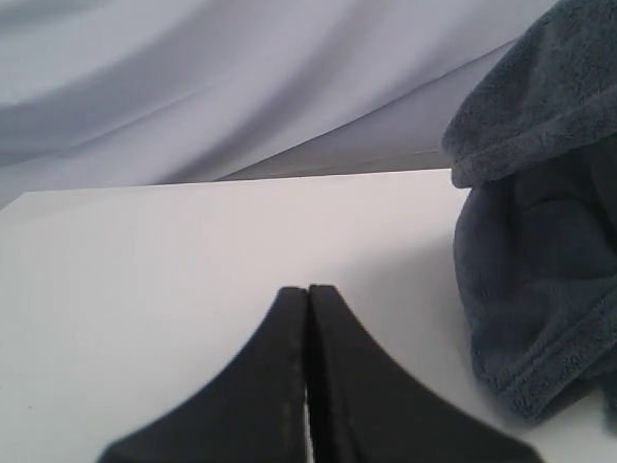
The distance from the camera to pixel x=511, y=249 is 33.9 cm.
The distance from the camera to pixel x=78, y=255 is 55.9 cm.
The distance from the camera to pixel x=226, y=141 is 94.1 cm.
The distance from the camera to pixel x=343, y=74 is 88.2 cm.
The distance from the camera to pixel x=245, y=195 is 63.0 cm.
The distance from the camera to pixel x=312, y=114 is 92.9 cm.
The distance from pixel x=245, y=195 to pixel x=312, y=114 is 35.3 cm.
Measured from the camera, pixel x=612, y=100 is 22.5 cm away.
